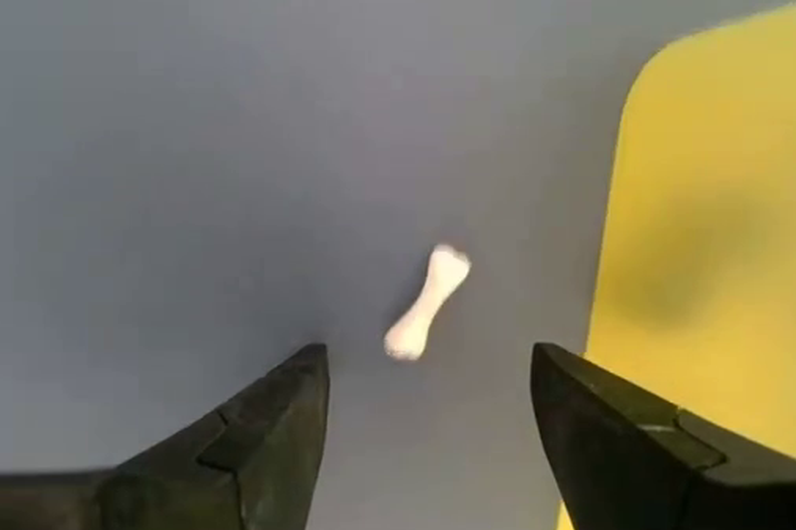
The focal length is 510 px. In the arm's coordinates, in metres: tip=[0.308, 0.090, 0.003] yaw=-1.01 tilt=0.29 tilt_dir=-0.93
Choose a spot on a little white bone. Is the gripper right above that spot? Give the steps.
Little white bone: pixel (427, 302)
Spot straight below the gripper: (424, 352)
Error right in the picture ≈ -0.001 m
Error up in the picture ≈ 0.014 m
Picture right, in the arm's axes = (cos(yaw), sin(yaw)) = (cos(-1.01), sin(-1.01)) = (0.532, -0.847)
Picture up, in the arm's axes = (-sin(yaw), cos(yaw)) = (0.847, 0.532)
Move = error right × picture right + error up × picture up = -0.001 × (0.532, -0.847) + 0.014 × (0.847, 0.532) = (0.011, 0.008) m
Goal = tip + move = (0.308, 0.090) + (0.011, 0.008) = (0.319, 0.098) m
Length of the move = √(0.011² + 0.008²) = 0.014 m
Lined up (within 0.02 m)? 0.014 < 0.02, so yes
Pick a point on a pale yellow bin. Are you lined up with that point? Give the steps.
Pale yellow bin: pixel (738, 235)
Spot straight below the gripper: (424, 352)
Error right in the picture ≈ 0.046 m
Error up in the picture ≈ 0.032 m
Picture right, in the arm's axes = (cos(yaw), sin(yaw)) = (cos(-1.01), sin(-1.01)) = (0.532, -0.847)
Picture up, in the arm's axes = (-sin(yaw), cos(yaw)) = (0.847, 0.532)
Move = error right × picture right + error up × picture up = 0.046 × (0.532, -0.847) + 0.032 × (0.847, 0.532) = (0.052, -0.022) m
Goal = tip + move = (0.308, 0.090) + (0.052, -0.022) = (0.360, 0.068) m
Length of the move = √(0.052² + (-0.022)²) = 0.056 m
Lined up (within 0.02 m)? 0.056 ≥ 0.02, so no
